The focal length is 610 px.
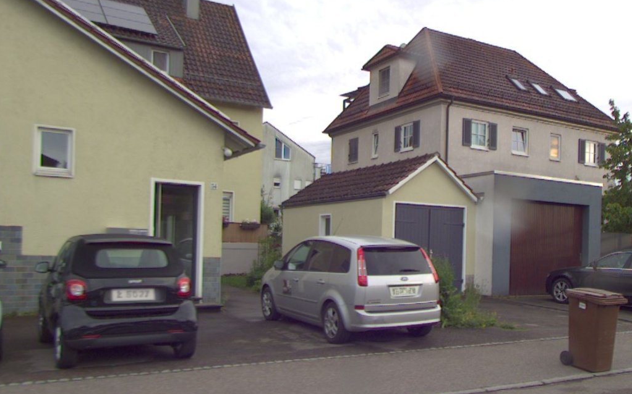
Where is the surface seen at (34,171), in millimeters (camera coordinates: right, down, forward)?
(-5126, -433, 11761)

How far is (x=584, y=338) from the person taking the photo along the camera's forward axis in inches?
311

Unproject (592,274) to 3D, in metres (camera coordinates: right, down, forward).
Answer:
(6.70, 1.79, 14.14)

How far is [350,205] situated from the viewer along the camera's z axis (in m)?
16.3

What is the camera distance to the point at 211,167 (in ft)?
43.4

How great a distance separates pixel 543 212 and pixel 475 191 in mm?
2583

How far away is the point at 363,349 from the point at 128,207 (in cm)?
614

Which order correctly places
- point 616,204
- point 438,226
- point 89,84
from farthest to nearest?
point 616,204, point 438,226, point 89,84

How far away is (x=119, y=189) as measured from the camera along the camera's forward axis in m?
12.4

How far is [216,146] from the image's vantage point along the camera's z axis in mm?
13304

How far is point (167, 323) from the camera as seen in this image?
25.4 feet

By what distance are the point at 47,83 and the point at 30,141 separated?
1087 mm

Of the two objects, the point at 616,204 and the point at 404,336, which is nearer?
the point at 404,336

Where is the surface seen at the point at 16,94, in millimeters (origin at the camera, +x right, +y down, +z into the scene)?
(-5368, -1746, 11683)

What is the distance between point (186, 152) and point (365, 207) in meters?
4.90

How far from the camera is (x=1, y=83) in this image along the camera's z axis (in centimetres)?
1158

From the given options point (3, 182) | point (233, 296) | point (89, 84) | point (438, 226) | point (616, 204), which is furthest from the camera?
point (616, 204)

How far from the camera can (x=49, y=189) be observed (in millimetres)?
11834

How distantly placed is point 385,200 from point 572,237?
668 cm

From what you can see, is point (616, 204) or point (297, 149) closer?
point (616, 204)

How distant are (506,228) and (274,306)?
26.1 ft

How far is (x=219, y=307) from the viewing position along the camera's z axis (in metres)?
12.7

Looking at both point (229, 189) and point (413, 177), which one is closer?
point (413, 177)
